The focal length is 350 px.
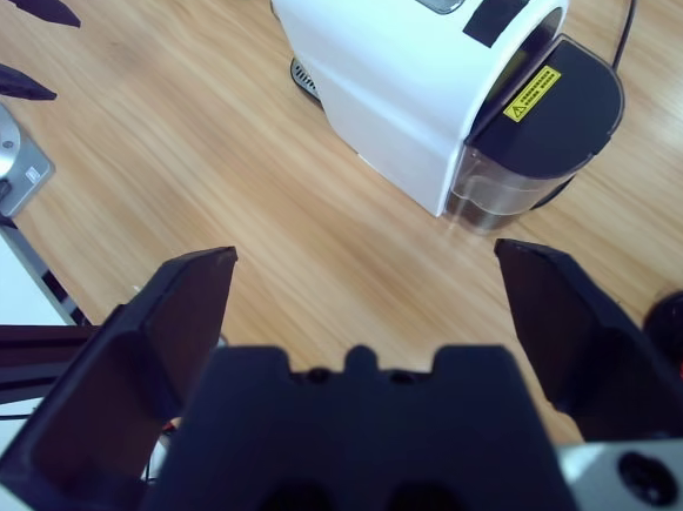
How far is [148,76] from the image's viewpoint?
50.8 centimetres

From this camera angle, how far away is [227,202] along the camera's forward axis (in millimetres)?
447

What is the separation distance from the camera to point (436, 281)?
1.249 feet

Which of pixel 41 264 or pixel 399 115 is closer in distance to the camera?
pixel 399 115

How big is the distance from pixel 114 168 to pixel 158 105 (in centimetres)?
10.4

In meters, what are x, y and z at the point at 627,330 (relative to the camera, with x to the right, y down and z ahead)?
(0.059, 0.015, 0.068)

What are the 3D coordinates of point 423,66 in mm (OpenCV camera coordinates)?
(51, -117, 216)

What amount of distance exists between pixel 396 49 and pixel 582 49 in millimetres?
129

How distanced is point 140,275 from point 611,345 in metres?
0.489

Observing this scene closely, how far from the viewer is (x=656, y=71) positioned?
14.89 inches

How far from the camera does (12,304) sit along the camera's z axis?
0.485 meters

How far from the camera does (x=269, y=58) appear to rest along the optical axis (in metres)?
0.476

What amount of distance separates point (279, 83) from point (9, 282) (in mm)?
457

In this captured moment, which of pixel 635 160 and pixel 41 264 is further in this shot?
pixel 41 264

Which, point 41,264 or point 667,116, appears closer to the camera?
point 667,116

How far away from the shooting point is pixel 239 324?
16.27 inches

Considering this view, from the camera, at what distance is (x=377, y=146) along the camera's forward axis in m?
0.351
